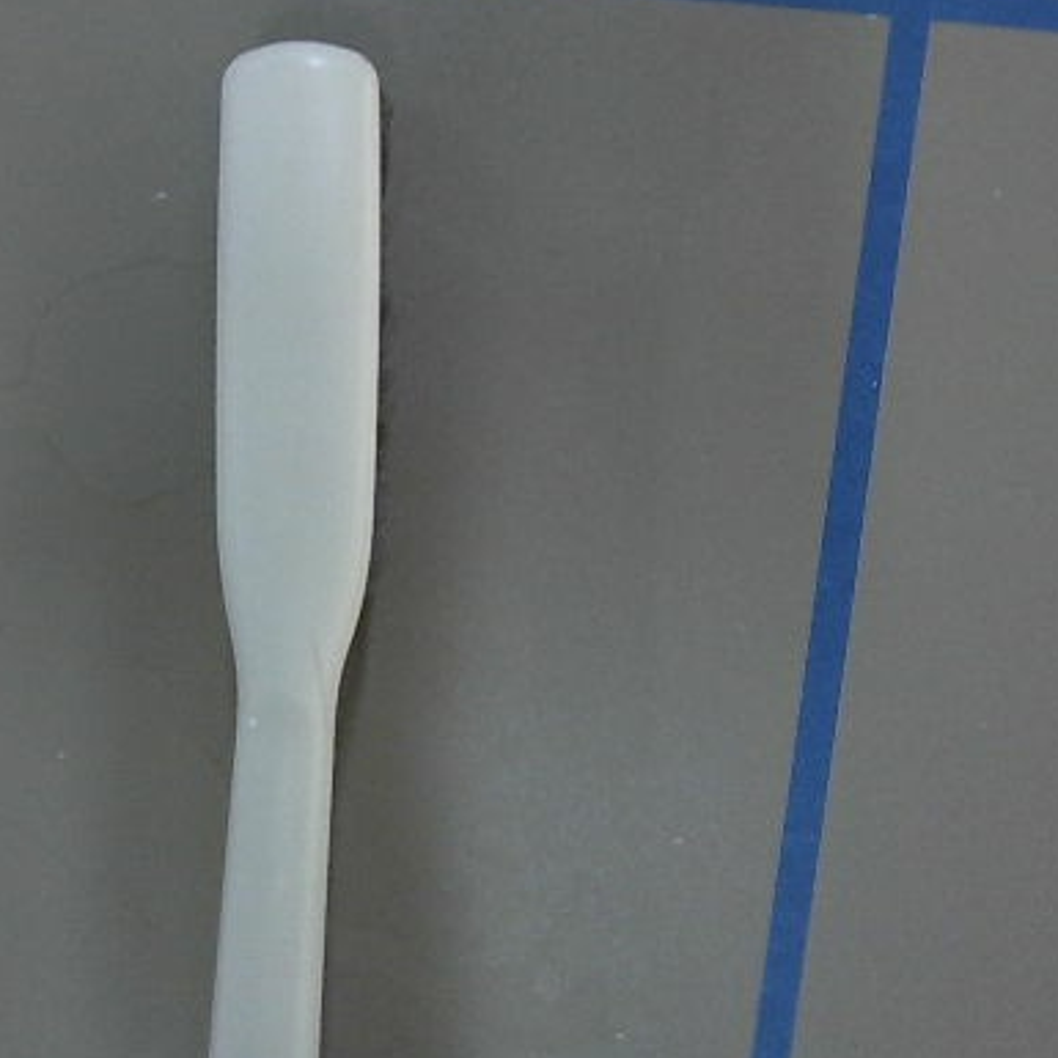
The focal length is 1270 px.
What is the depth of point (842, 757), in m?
0.343
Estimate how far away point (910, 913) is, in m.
0.341
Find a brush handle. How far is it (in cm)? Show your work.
Pixel: (281, 779)
Endpoints: (225, 874), (324, 879)
Size in the image = sqrt((324 - 225)^2 + (879 - 874)^2) = 99 px
Real size: about 2.4 cm
Distance = focal length * real size / size in the image = 1270 * 2.4 / 99 = 30.8 cm
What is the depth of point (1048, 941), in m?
0.339
